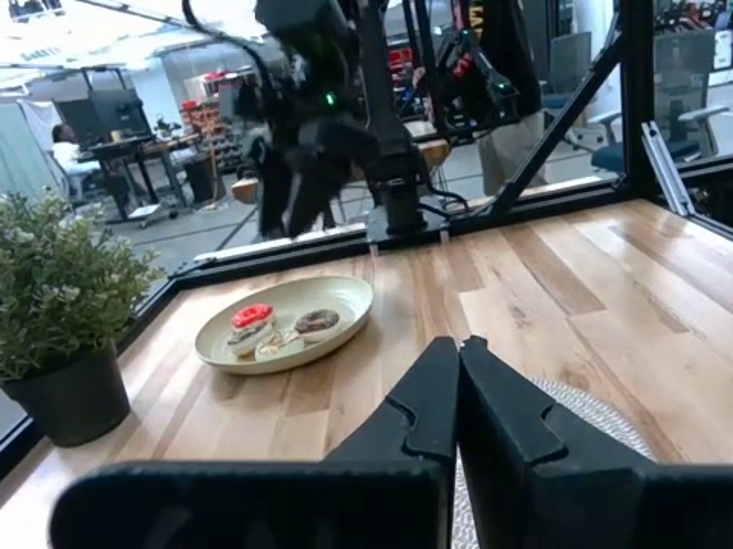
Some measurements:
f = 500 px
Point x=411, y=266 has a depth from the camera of 704 mm.
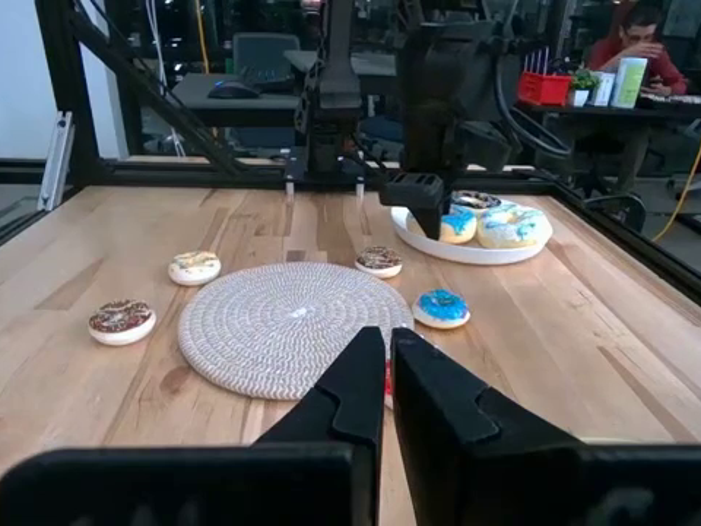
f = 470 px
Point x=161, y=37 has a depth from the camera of 3787 mm.
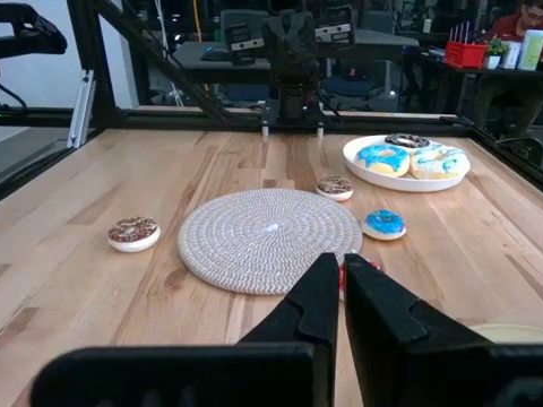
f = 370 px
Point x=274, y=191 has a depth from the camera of 484 mm.
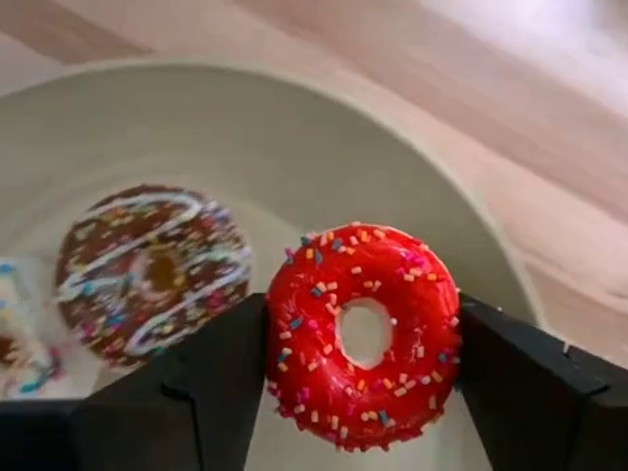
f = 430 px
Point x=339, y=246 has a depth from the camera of 98 mm.
